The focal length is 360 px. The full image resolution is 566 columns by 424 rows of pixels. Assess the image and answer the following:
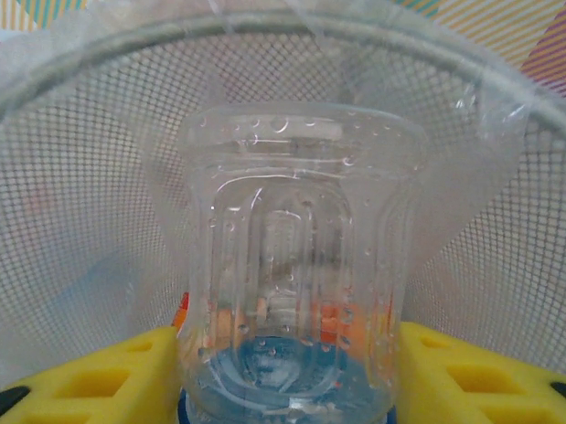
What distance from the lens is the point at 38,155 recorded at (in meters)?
0.14

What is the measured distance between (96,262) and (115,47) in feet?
0.36

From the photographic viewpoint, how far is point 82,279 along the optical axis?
18.2 centimetres

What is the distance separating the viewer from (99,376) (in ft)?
0.23

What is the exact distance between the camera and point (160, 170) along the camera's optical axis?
17.5cm

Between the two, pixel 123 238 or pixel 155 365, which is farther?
pixel 123 238

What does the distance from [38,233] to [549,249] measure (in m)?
0.20

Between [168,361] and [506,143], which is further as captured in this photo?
[506,143]

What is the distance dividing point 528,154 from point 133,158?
0.15 meters

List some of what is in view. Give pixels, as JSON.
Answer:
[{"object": "clear bottle", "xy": [298, 265]}]

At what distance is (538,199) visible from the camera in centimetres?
11.3

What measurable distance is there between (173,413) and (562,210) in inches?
4.82

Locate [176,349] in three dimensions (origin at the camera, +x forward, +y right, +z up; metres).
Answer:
(0.087, -0.026, -0.033)

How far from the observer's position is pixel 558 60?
12.33 inches

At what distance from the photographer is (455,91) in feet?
0.37

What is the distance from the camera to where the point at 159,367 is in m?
0.07

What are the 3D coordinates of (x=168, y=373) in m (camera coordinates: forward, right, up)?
(0.082, -0.026, -0.037)

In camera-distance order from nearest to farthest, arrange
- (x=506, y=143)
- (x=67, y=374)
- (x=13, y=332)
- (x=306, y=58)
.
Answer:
1. (x=67, y=374)
2. (x=506, y=143)
3. (x=306, y=58)
4. (x=13, y=332)
